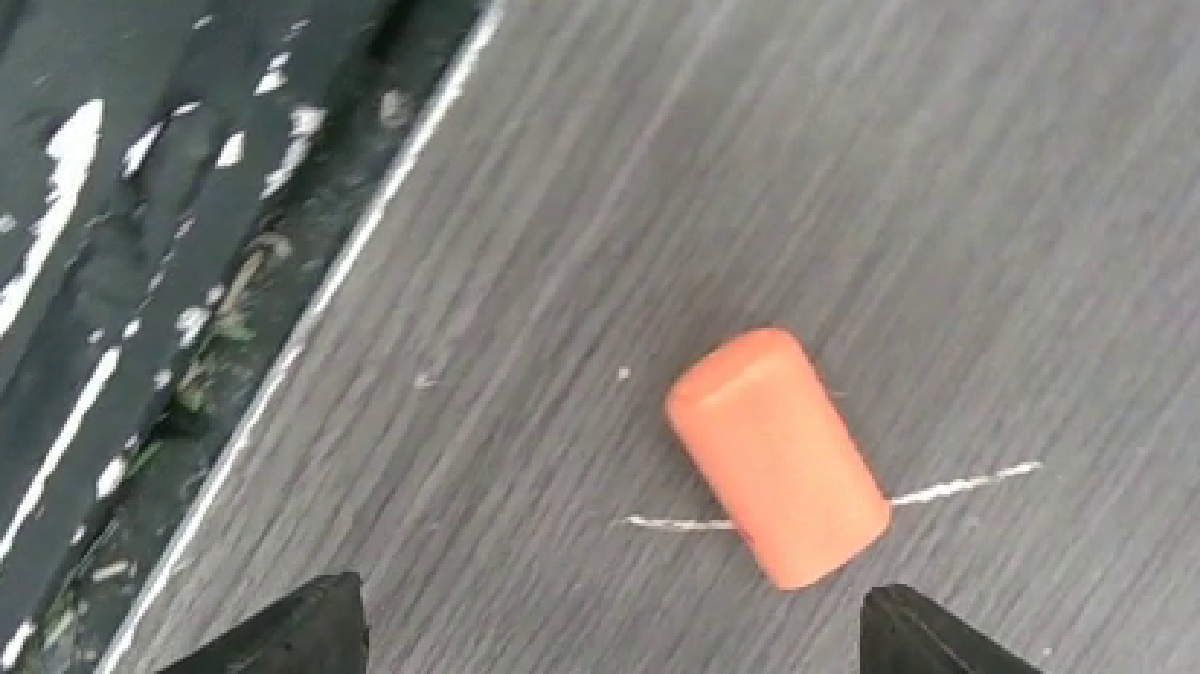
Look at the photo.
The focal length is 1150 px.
### Let's figure out how wide the orange cap is.
A: 3.0 inches
B: 0.9 inches
C: 1.7 inches
B: 0.9 inches

### Work out how long the orange cap is.
A: 1.6 inches
B: 0.9 inches
A: 1.6 inches

